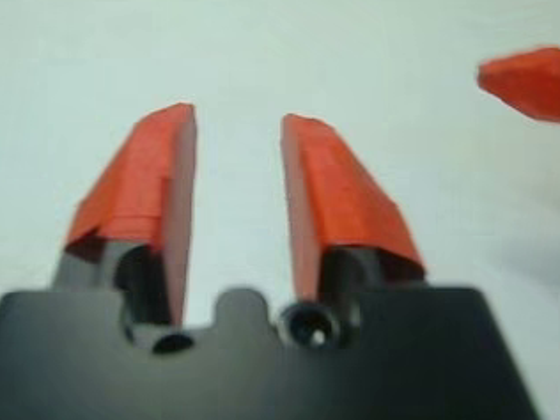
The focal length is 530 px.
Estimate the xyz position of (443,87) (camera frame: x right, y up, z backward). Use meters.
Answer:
(0.128, 0.096, -0.422)

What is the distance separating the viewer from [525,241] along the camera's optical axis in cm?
29.0

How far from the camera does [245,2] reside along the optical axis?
0.571 m

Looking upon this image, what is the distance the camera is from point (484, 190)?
1.059 ft

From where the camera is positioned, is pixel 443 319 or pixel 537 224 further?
pixel 537 224

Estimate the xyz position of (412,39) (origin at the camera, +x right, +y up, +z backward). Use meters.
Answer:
(0.122, 0.158, -0.494)

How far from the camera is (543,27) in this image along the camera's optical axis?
0.522 m

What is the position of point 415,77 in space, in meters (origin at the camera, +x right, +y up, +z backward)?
(0.110, 0.109, -0.437)

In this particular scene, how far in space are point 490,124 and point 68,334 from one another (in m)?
0.373

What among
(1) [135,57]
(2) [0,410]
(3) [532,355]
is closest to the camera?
(2) [0,410]

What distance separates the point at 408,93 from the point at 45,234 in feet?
0.920

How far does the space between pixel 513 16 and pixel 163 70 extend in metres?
0.359

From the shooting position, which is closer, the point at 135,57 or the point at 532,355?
the point at 532,355

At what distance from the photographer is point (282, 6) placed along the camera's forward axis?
1.839ft

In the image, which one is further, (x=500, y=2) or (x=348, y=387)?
(x=500, y=2)

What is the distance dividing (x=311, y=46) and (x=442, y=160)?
0.193 meters

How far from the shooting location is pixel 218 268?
26.8cm

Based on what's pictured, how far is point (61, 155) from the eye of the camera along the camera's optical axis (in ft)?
1.115

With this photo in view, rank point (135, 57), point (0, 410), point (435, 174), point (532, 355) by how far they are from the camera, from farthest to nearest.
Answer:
point (135, 57) → point (435, 174) → point (532, 355) → point (0, 410)

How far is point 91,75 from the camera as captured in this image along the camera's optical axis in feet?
1.402

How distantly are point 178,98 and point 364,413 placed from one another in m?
0.376

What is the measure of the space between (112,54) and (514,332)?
0.385m

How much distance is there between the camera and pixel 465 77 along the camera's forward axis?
1.437ft
